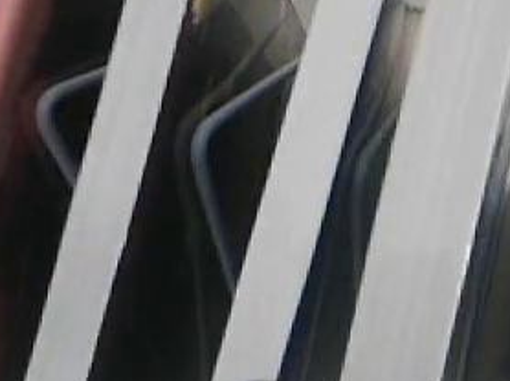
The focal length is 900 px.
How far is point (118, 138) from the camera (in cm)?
19.2
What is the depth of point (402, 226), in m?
0.16
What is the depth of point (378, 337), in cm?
16.0
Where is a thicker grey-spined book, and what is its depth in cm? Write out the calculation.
Position in the image: (443, 173)
Opposite edges: (367, 251), (465, 274)
Span in the image = sqrt((465 - 367)^2 + (274 - 251)^2) = 101 px
Actual span: about 1.8 cm
Distance = focal length * actual span / span in the image = 900 * 1.8 / 101 = 16.0 cm
